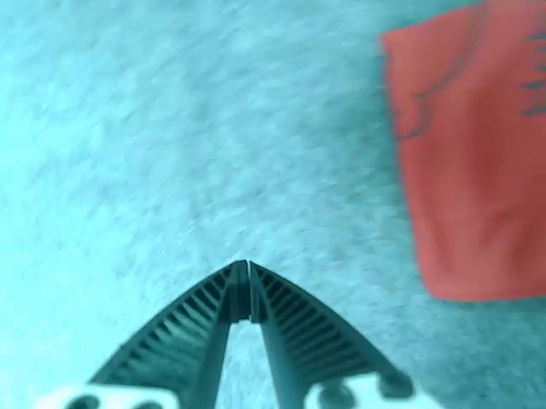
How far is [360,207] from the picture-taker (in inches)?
9.29

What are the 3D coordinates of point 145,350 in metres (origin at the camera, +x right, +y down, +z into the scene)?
(-0.029, 0.034, 0.090)

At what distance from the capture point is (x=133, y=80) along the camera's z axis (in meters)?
0.265

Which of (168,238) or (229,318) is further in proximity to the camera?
(168,238)

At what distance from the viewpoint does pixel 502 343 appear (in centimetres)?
22.0

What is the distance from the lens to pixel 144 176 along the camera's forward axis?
26.5 centimetres

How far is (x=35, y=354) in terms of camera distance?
286mm

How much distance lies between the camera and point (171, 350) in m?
0.091

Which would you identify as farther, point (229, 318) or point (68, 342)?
point (68, 342)

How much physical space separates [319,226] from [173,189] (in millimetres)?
101

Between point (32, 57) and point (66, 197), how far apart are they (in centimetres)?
10.6

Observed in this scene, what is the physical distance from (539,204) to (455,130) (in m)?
0.056

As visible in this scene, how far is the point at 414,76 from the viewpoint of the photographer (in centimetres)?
21.8

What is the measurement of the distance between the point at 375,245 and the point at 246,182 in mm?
91

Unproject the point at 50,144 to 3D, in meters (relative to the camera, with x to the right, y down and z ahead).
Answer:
(-0.160, -0.044, 0.280)

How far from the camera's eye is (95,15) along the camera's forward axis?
0.887 feet

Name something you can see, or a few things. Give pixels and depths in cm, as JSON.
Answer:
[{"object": "grey table", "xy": [171, 128], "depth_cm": 25.9}, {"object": "red shirt", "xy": [478, 162], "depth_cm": 20.6}]
